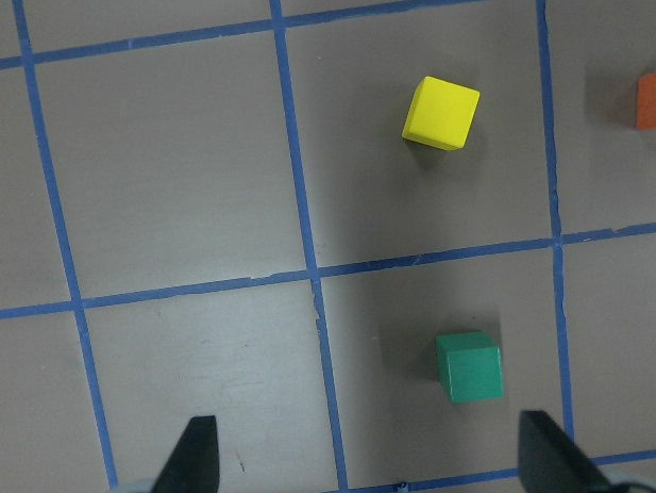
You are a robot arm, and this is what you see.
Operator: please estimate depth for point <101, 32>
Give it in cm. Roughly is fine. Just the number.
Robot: 46
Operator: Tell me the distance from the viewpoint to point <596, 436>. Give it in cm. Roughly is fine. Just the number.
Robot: 51
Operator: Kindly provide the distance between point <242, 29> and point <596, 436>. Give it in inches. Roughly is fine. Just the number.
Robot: 21
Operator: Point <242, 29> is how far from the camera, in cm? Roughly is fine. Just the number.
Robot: 46
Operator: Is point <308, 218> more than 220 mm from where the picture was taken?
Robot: Yes.
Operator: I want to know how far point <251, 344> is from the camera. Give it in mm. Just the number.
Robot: 500
